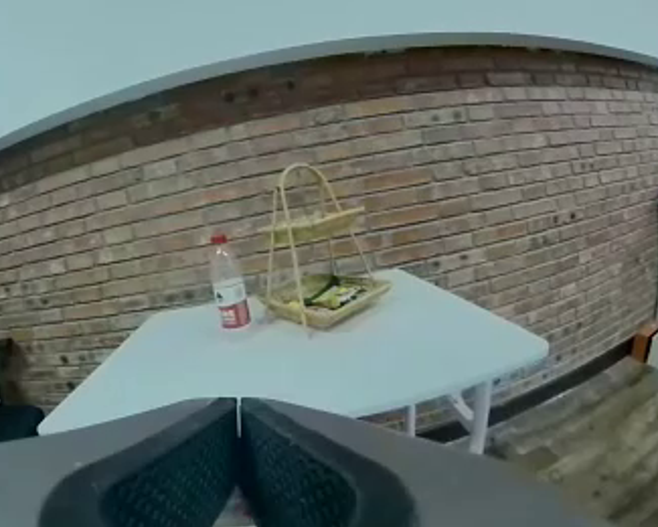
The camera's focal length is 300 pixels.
what's the real distance the brick wall at column 94, row 228 to the spot at pixel column 401, row 380
[a] 0.968 m
[b] 0.622 m
[a]

The brick wall at column 94, row 228 is how far from the camera?
[a] 0.424 m
[b] 0.792 m
[b]

Can you tell how far the spot at pixel column 171, row 392 is from the camera?
[a] 0.260 m
[b] 0.434 m
[b]

Give me the depth of the spot at pixel column 347, row 88.
[a] 0.890 m
[b] 1.774 m
[a]

Which object lies further away from the lens, the spot at pixel column 448, row 100 or the spot at pixel column 401, row 380?
[a] the spot at pixel column 401, row 380
[b] the spot at pixel column 448, row 100
[b]

Guess how far the spot at pixel column 177, row 252 is from the lens.
[a] 1.248 m
[b] 1.799 m
[c] 0.865 m
[c]

Between the spot at pixel column 347, row 88 and the spot at pixel column 448, row 100, how far is it?
[a] 0.346 m
[b] 0.704 m
[c] 1.431 m
[a]

Identify whichever of the spot at pixel column 264, row 491 and the spot at pixel column 288, row 140 lies farther from the camera.
[a] the spot at pixel column 288, row 140
[b] the spot at pixel column 264, row 491
[a]

